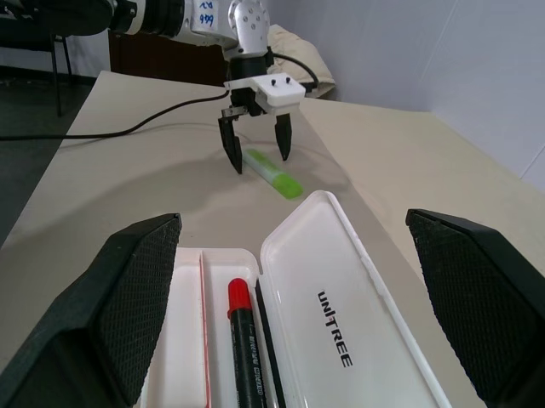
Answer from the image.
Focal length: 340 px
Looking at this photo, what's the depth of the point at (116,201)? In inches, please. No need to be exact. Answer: roughly 13 in
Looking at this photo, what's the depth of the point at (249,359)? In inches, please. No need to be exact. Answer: roughly 9 in
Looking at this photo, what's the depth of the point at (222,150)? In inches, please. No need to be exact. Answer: roughly 18 in
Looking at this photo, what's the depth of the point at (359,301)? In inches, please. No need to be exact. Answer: roughly 7 in
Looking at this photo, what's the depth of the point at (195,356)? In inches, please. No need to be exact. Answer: roughly 9 in
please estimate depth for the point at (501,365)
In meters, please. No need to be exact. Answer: roughly 0.06 m
